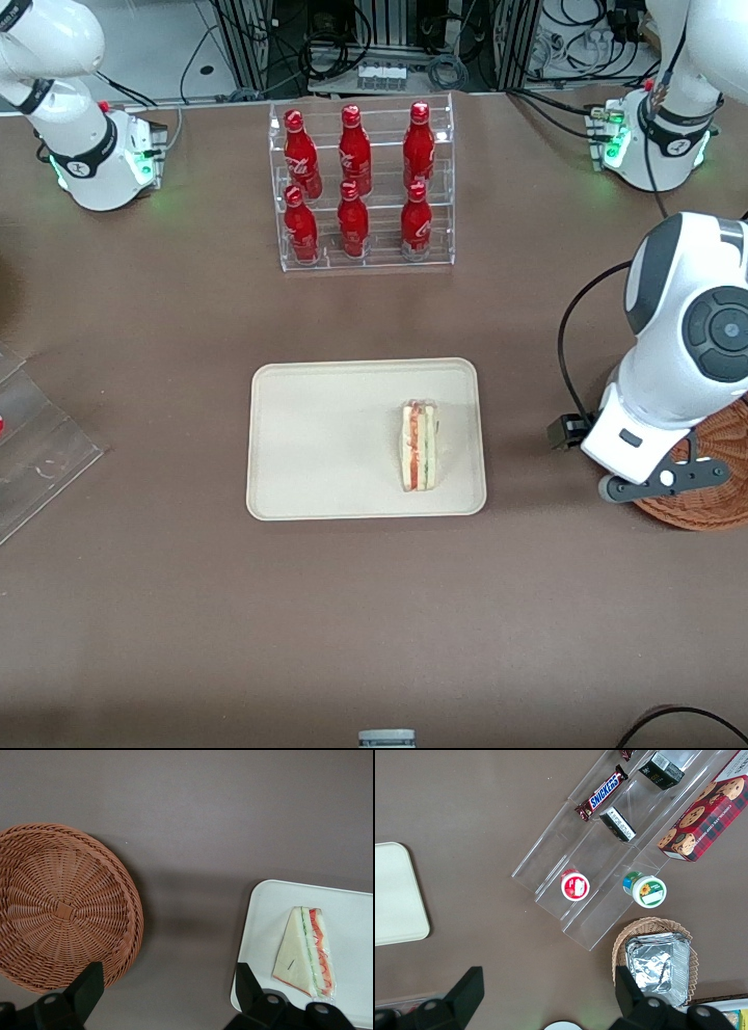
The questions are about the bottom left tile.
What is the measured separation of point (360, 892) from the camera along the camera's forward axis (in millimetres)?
390

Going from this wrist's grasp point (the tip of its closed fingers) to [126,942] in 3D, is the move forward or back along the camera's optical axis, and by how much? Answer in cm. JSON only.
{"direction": "forward", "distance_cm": 22.3}

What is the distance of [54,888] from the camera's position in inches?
15.36

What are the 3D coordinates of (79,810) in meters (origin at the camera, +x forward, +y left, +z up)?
(0.373, 0.179, 0.137)

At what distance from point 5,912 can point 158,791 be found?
0.342 meters

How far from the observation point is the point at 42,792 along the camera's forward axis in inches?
14.53

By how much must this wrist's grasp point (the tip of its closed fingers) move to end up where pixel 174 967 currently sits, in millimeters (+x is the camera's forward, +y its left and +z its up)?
(268, 14, -91)

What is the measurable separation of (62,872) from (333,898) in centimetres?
47.1

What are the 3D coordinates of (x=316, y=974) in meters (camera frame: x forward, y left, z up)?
(0.330, -0.189, -0.120)

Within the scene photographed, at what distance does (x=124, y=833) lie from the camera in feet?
1.245

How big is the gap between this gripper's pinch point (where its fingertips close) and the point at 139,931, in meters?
0.203

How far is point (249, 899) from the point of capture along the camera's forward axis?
399mm

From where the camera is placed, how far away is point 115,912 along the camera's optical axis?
0.395 m

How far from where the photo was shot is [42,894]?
393mm

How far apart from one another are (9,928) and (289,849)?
0.513m

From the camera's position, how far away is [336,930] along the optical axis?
0.407 metres

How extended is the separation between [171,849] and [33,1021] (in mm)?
319

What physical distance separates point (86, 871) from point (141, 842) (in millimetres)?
106

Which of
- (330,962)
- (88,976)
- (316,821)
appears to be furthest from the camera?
(316,821)

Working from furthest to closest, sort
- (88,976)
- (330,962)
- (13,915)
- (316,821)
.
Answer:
(13,915)
(316,821)
(330,962)
(88,976)

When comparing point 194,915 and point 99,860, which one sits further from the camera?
point 194,915

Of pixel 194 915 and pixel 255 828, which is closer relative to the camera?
pixel 255 828

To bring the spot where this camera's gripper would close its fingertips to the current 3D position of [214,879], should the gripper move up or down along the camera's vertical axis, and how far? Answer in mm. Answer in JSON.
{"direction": "up", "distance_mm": 75}

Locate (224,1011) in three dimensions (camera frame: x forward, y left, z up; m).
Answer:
(0.451, -0.073, -0.237)

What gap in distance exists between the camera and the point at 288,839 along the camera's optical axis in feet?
1.237

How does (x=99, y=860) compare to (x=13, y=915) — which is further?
(x=13, y=915)

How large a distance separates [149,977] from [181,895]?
17.4 cm
